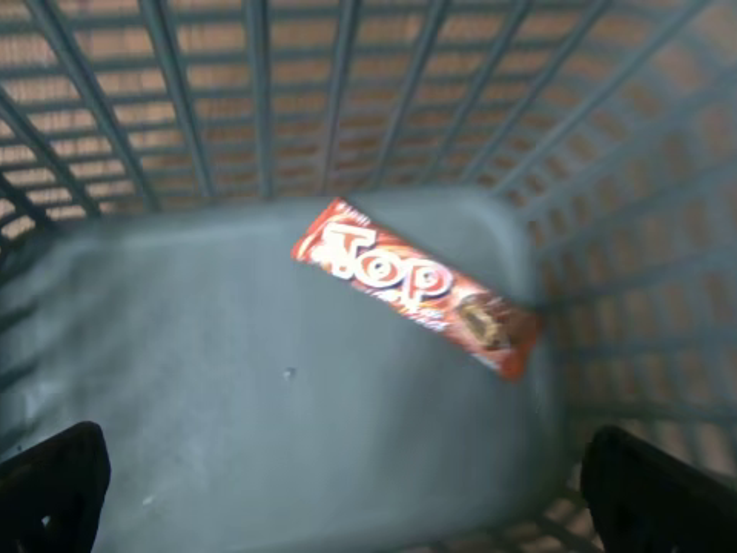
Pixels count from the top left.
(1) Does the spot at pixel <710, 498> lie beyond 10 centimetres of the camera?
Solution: Nope.
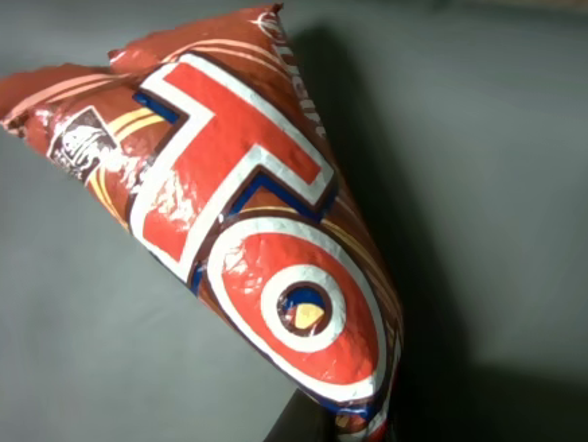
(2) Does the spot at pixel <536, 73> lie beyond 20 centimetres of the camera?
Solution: Nope.
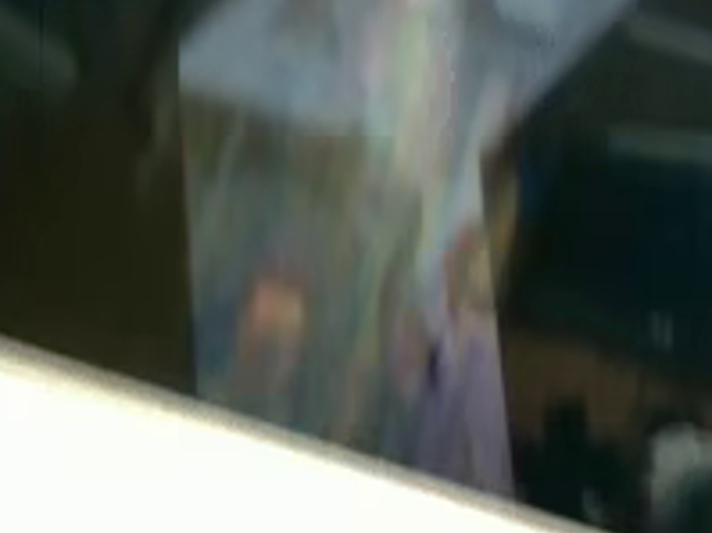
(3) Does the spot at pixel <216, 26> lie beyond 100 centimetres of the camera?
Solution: Nope.
